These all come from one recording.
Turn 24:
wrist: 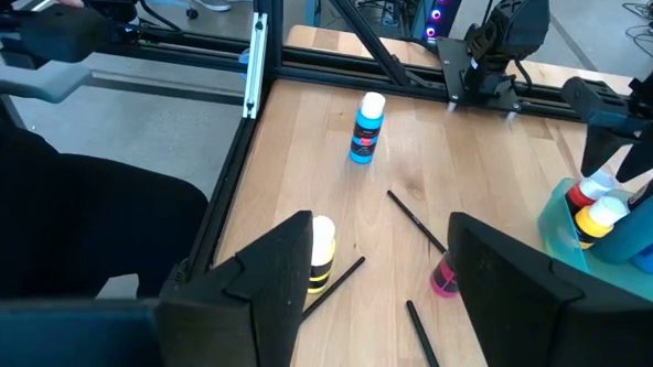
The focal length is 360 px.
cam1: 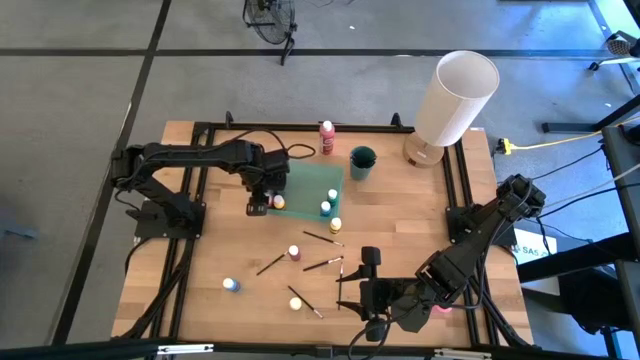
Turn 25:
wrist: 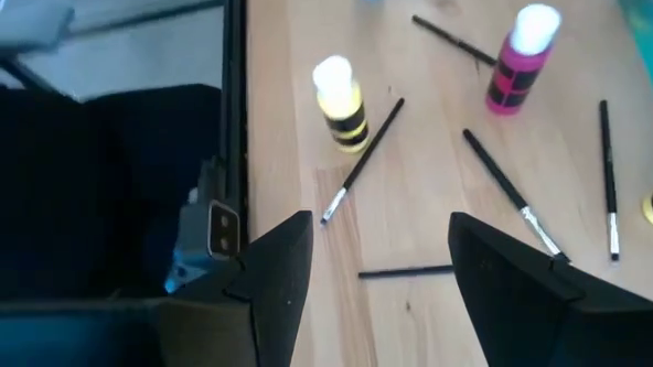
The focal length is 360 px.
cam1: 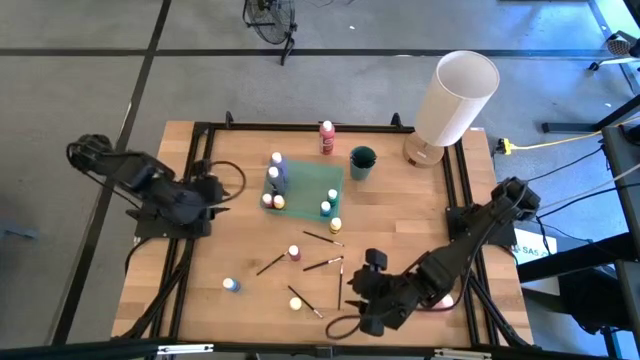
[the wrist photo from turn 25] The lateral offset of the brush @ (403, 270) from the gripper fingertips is 3 cm to the right.
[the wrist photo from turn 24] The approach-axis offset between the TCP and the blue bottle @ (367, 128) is 34 cm.
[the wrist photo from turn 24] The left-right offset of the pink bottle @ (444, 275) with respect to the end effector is 8 cm to the right.
